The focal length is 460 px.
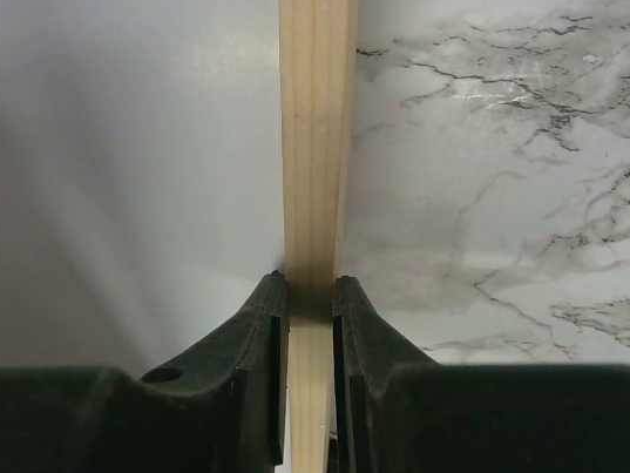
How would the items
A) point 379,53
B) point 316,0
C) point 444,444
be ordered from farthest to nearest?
1. point 379,53
2. point 316,0
3. point 444,444

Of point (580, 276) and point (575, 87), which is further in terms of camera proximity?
point (580, 276)

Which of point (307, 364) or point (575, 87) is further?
point (307, 364)

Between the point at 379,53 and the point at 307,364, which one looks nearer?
the point at 379,53

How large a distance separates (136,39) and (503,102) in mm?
106

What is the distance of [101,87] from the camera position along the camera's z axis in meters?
0.142

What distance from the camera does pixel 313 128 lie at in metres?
0.118

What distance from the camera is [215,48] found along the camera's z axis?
130mm

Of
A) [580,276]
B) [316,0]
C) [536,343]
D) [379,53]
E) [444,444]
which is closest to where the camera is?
[444,444]

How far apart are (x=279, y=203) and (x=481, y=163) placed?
6.7 centimetres

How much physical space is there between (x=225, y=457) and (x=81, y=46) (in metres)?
0.127

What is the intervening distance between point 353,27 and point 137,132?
3.18 inches

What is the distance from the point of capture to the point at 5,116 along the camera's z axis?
154 mm

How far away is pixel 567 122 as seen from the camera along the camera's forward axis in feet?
0.423

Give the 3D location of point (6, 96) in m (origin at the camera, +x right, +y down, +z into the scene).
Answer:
(-0.099, -0.045, 0.149)

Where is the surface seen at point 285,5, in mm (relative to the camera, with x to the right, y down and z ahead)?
(-7, -53, 104)

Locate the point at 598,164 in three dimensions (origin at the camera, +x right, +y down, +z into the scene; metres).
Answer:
(0.086, -0.022, 0.135)

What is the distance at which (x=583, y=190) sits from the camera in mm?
141

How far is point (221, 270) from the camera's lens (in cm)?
18.3

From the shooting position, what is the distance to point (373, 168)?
0.147 metres

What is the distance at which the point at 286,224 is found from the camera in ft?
0.443

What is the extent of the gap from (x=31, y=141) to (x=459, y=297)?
162 mm

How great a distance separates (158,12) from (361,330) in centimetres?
10.1
